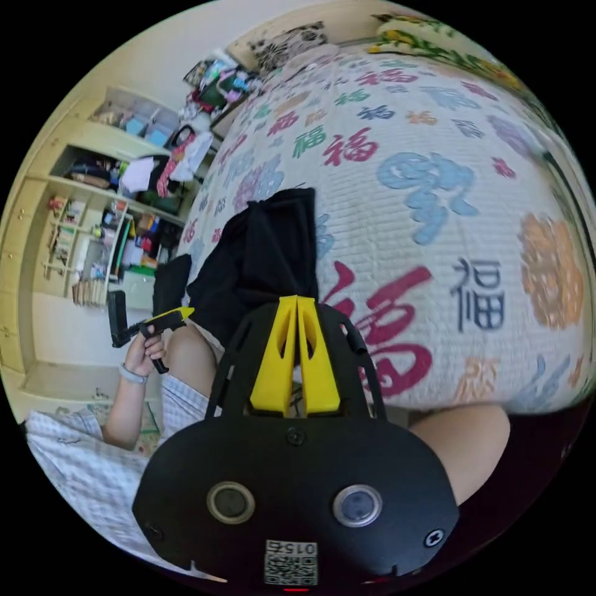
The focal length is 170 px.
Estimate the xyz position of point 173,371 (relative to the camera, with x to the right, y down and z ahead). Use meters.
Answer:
(-0.336, 0.185, 0.380)

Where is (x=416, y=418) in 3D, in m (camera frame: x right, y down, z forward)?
(0.190, 0.184, 0.204)

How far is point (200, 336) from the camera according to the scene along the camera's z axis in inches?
19.71

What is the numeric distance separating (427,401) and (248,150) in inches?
33.75

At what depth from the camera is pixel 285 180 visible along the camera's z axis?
34.7 centimetres

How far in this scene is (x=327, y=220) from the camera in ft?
0.906

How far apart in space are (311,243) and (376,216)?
0.112 metres

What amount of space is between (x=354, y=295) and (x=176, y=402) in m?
0.453

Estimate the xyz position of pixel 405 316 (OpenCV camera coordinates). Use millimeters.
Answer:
(136, 18, 198)

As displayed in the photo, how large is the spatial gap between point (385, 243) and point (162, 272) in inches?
31.13

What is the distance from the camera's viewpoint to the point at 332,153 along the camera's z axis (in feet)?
0.926

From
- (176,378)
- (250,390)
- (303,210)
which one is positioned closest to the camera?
(250,390)

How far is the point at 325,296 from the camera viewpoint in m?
0.268

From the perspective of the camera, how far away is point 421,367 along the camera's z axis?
0.590 feet

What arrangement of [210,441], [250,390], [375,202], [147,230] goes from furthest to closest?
[147,230]
[375,202]
[250,390]
[210,441]

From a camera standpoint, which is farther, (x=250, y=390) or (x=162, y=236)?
(x=162, y=236)

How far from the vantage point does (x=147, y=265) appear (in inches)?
73.76

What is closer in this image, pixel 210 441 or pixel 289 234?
pixel 210 441

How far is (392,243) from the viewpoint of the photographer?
0.213 meters

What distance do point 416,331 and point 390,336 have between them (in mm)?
34

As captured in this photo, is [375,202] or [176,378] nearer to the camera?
[375,202]

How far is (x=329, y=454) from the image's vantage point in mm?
39

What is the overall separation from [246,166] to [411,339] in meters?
0.662
